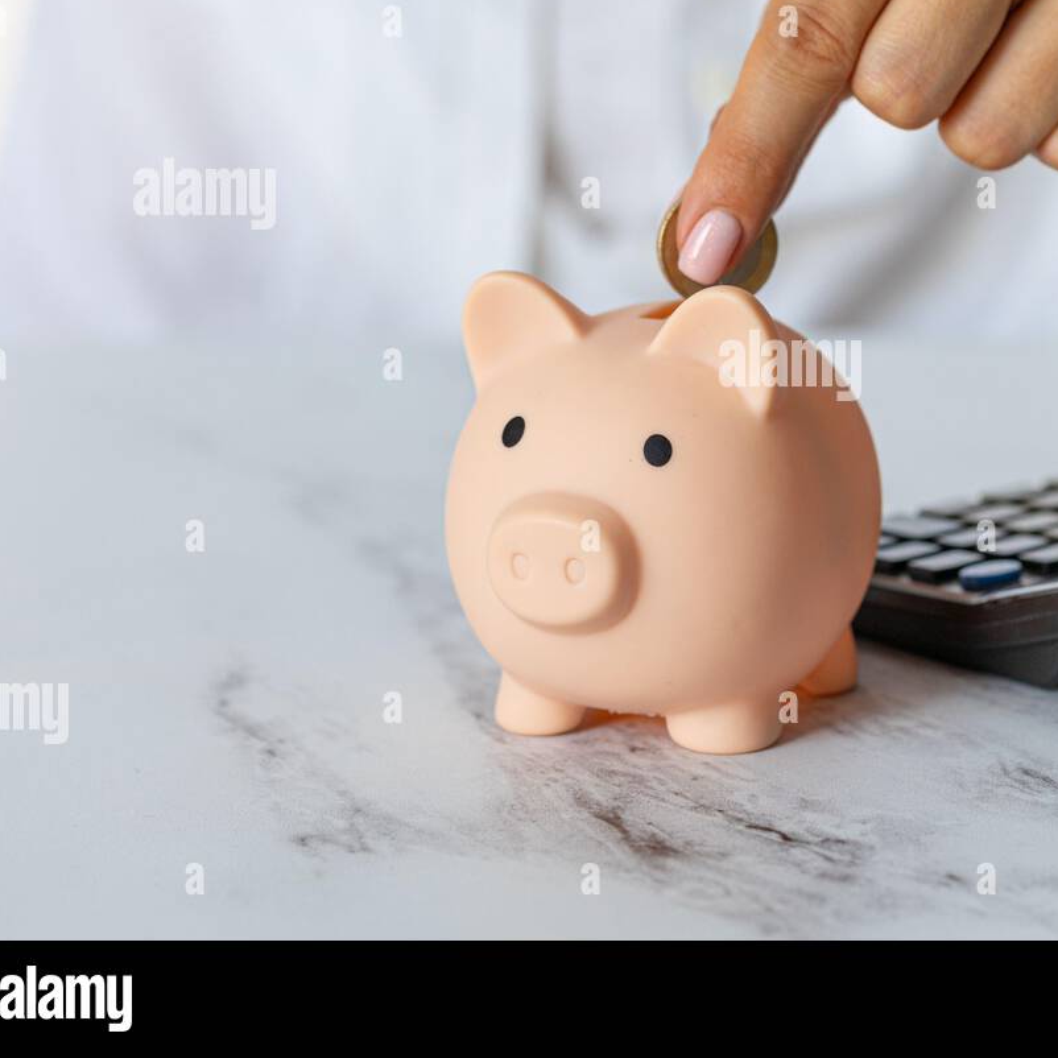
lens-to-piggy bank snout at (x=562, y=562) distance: 514 millimeters.
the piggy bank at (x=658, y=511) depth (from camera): 517 millimeters.
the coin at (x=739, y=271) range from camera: 581 millimeters.
